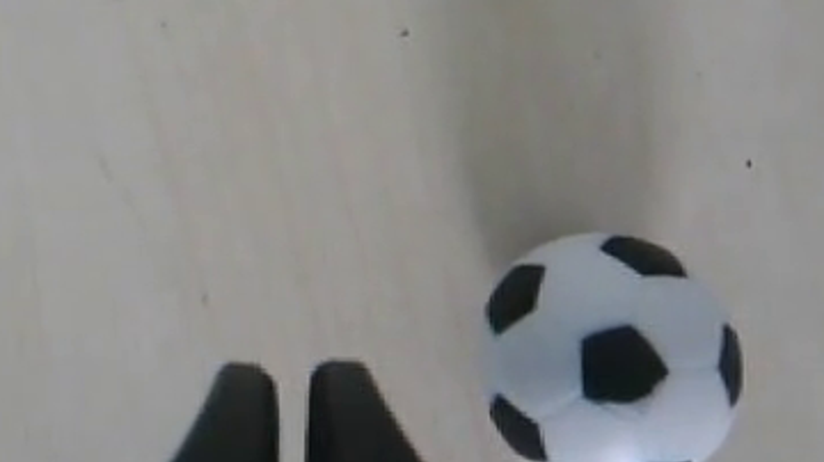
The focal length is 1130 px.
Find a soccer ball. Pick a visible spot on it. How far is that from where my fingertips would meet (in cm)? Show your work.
Where the fingertips would meet: at (294, 444), depth ≈ 12.0 cm
Soccer ball: at (612, 351), depth ≈ 13.9 cm
Forward = object depth − fingertip depth = 13.9 − 12.0 = 1.9 cm
Right of the fingertips ≈ 3.9 cm
Down from the fingertips ≈ -0.7 cm
Distance = √(forward² + right² + down²) = √(1.9² + 3.9² + (-0.7)²) = 4.4 cm
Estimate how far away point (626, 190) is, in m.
0.169
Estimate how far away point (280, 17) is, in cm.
16.9
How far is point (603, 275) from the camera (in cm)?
14.4
